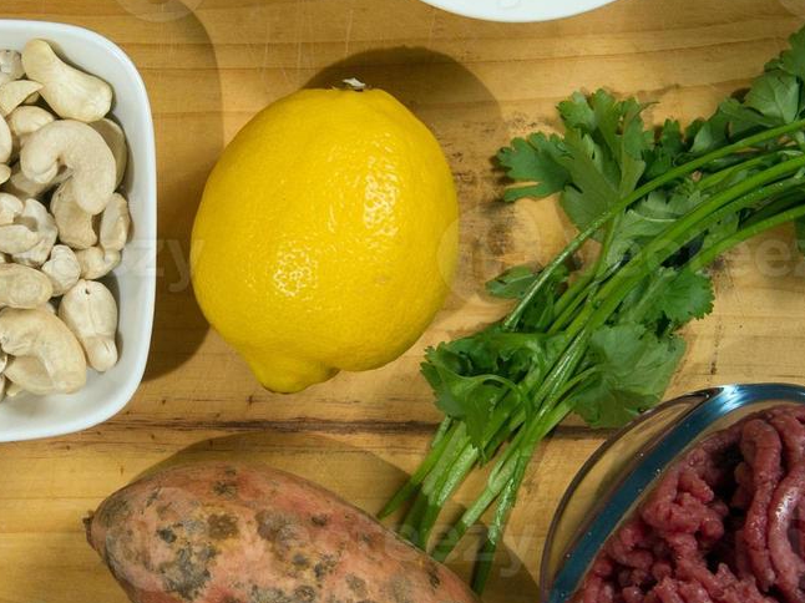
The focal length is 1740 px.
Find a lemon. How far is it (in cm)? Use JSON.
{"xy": [325, 237], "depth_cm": 41.0}
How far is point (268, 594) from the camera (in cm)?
41.8
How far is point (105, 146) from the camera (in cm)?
43.4
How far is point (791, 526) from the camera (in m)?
0.38
